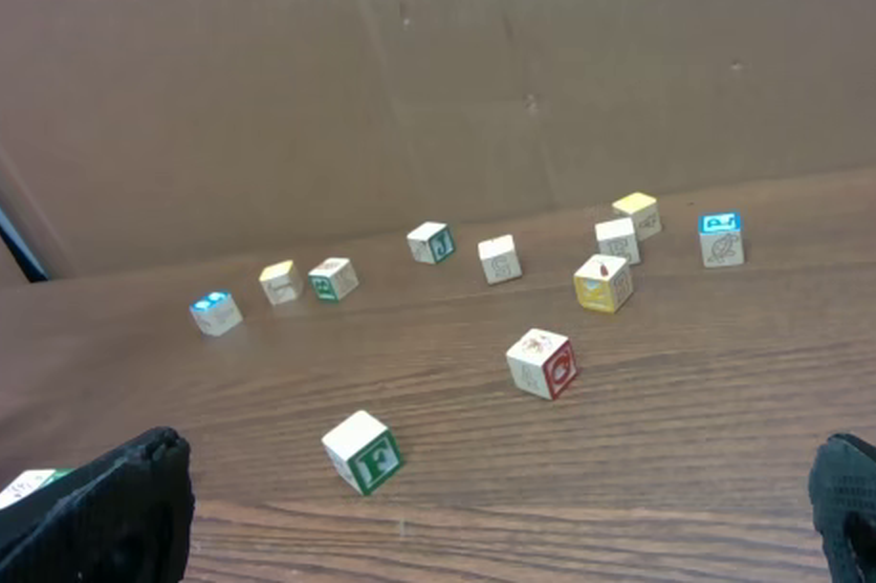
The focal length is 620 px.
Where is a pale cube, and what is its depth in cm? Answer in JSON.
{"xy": [362, 450], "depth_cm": 34.8}
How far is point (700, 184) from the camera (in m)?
0.600
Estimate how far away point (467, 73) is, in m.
0.602
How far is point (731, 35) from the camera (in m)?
0.529
